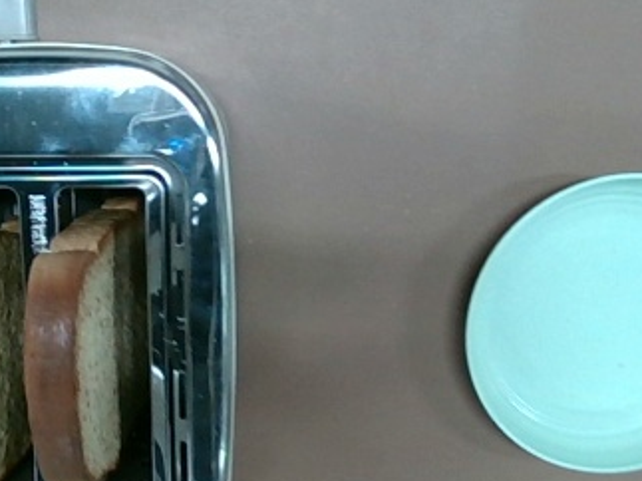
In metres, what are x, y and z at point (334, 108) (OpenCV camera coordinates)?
(0.007, -0.083, 0.488)

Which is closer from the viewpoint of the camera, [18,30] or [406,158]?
[18,30]

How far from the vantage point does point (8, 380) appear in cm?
33.1

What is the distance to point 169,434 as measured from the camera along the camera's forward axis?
0.328 metres

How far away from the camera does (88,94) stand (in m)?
0.292

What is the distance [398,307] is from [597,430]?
161mm

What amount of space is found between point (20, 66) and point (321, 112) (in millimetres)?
231

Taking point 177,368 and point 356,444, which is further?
point 356,444

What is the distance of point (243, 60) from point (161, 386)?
23.3 cm

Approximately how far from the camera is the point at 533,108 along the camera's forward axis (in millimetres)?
504

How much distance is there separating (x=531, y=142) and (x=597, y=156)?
0.143ft

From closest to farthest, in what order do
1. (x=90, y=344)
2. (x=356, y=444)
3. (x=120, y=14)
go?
(x=90, y=344) < (x=120, y=14) < (x=356, y=444)

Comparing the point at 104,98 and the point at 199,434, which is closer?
the point at 104,98

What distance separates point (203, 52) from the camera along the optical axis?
1.548 feet

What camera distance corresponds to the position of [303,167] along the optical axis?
49.3 cm

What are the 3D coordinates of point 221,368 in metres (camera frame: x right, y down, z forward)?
(-0.043, 0.055, 0.326)

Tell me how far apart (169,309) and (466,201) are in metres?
0.253

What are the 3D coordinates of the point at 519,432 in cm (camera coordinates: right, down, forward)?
(12.9, 12.7, 52.6)

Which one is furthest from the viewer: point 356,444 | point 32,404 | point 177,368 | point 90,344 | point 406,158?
point 356,444

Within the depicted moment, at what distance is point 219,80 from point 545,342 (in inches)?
10.78

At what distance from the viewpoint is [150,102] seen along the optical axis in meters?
0.296

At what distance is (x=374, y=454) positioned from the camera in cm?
53.7

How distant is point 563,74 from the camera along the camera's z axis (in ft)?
1.646
